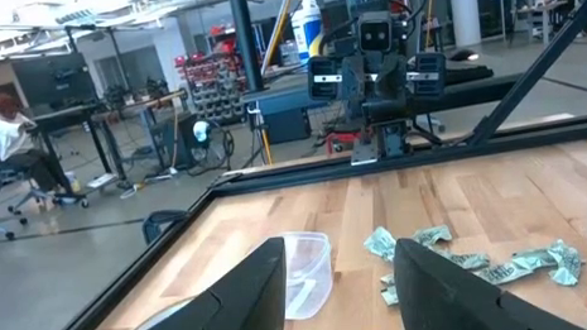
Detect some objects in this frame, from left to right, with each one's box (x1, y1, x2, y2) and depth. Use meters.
- black standing desk: [34, 106, 112, 201]; 3.506 m
- black standing desk: [92, 89, 193, 188]; 3.444 m
- clear plastic container: [280, 233, 333, 320]; 0.399 m

